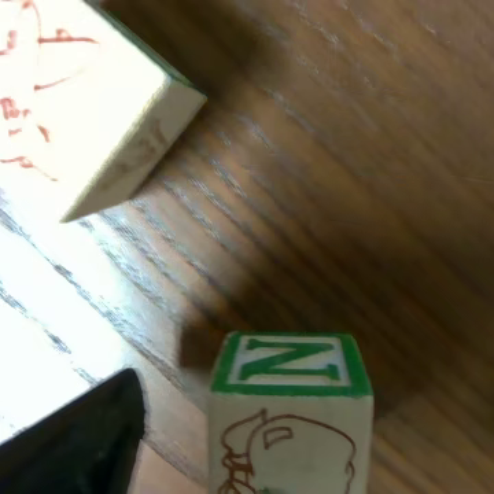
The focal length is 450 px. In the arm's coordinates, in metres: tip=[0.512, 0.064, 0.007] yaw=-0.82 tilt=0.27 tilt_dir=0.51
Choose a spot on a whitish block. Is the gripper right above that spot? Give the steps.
Whitish block: at (292, 395)
Where the gripper would land: (313, 408)
Error right in the picture ≈ -0.004 m
Error up in the picture ≈ 0.013 m
Picture right, in the arm's axes = (cos(yaw), sin(yaw)) = (cos(-0.82), sin(-0.82)) = (0.682, -0.731)
Picture up, in the arm's axes = (-sin(yaw), cos(yaw)) = (0.731, 0.682)
Move = error right · picture right + error up · picture up = -0.004 · (0.682, -0.731) + 0.013 · (0.731, 0.682) = (0.007, 0.012) m
Target = tip + move = (0.512, 0.064) + (0.007, 0.012) = (0.519, 0.076) m
Distance to move = √(0.007² + 0.012²) = 0.014 m
Lined up (within 0.02 m)? 0.014 < 0.02, so yes
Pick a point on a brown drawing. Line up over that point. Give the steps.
Brown drawing: at (258, 434)
Where the gripper would land: (313, 408)
Error right in the picture ≈ -0.010 m
Error up in the picture ≈ 0.005 m (as if seen from straight overhead; perspective puts the point's pixel below the landing spot)
Picture right, in the arm's axes = (cos(yaw), sin(yaw)) = (cos(-0.82), sin(-0.82)) = (0.682, -0.731)
Picture up, in the arm's axes = (-sin(yaw), cos(yaw)) = (0.731, 0.682)
Move = error right · picture right + error up · picture up = -0.010 · (0.682, -0.731) + 0.005 · (0.731, 0.682) = (-0.003, 0.011) m
Target = tip + move = (0.512, 0.064) + (-0.003, 0.011) = (0.509, 0.075) m
Distance to move = √((-0.003)² + 0.011²) = 0.011 m
Lined up already (within 0.02 m)? 0.011 < 0.02, so yes
